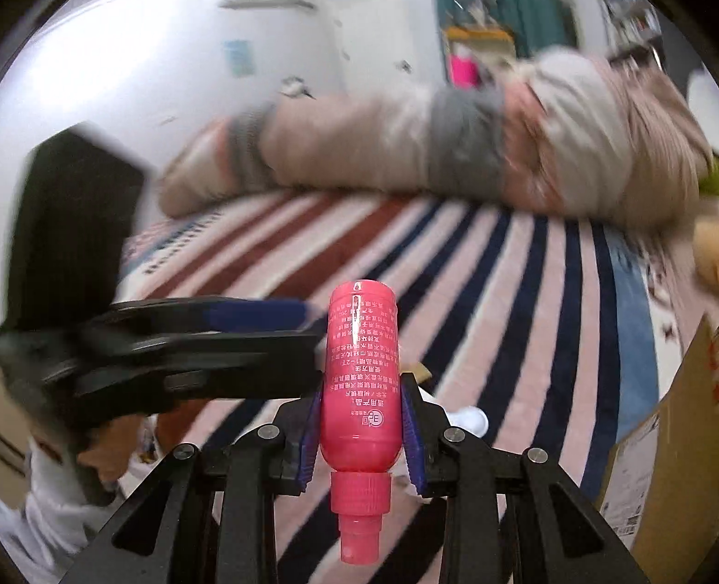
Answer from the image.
What is the direct line distance between point (x=488, y=180) and point (x=571, y=388)?
A: 11.2 inches
B: 22.3 inches
C: 15.8 inches
-> C
How far off is point (x=440, y=349) from point (x=521, y=283)?
A: 3.9 inches
B: 6.5 inches
-> B
Give me the depth of point (x=488, y=180).
A: 2.8 inches
B: 9.9 inches
C: 18.6 inches
D: 5.3 inches
-> C
Compute the depth of point (x=571, y=388) in camera coordinates.
A: 14.0 inches
B: 8.5 inches
-> B
What's the as-the-crow-flies distance from point (x=427, y=151) to point (x=377, y=428)?
A: 5.6 inches
B: 20.5 inches
C: 10.7 inches
-> B
Which of these two is further from the camera: point (x=565, y=122), point (x=377, y=428)?
A: point (x=565, y=122)
B: point (x=377, y=428)
-> A
How far off is point (x=440, y=349) from whoever took this picture?
A: 19.5 inches
B: 3.9 inches
C: 6.6 inches
D: 11.4 inches
-> D
Compute the depth of point (x=521, y=283) in camera coordinates.
A: 24.6 inches
B: 13.5 inches
-> B
